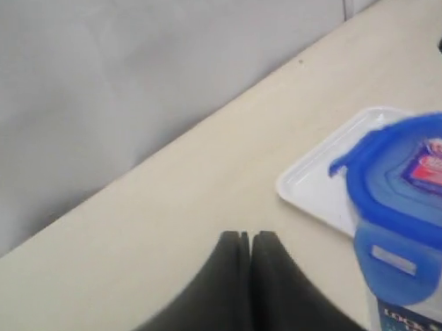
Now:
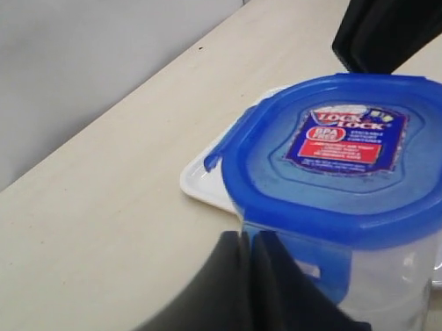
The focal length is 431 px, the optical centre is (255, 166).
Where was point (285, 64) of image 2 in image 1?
[381, 84]
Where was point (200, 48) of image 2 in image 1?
[300, 62]
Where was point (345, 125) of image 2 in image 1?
out of view
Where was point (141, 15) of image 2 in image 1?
[252, 29]
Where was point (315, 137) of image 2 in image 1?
[427, 164]
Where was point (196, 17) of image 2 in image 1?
[299, 33]
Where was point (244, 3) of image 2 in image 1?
[346, 19]
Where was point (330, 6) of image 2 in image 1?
[432, 30]
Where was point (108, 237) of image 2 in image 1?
[211, 224]
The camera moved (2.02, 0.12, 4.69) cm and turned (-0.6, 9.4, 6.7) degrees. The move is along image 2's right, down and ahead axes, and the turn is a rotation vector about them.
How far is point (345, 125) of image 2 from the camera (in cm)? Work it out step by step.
Match in image 1: out of view, so can't triangulate
Depth ≈ 15.3 cm
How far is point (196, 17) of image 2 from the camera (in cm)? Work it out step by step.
Match in image 1: (299, 33)
Lens distortion: small
Corrected for the turn = (299, 33) rotated by (0.6, -9.4, -6.7) degrees = (212, 28)
Shift in x = 212 − 196 = 16 px
Pixels from centre = 212 − 255 = -43 px
Depth = (focal length × move right − pixels from centre × move ahead) / shift = (431 × 2.02 − (-43) × 4.69) / 16 = (870.62 − (-201.67)) / 16 = 1072.29 / 16 = 67.0 cm
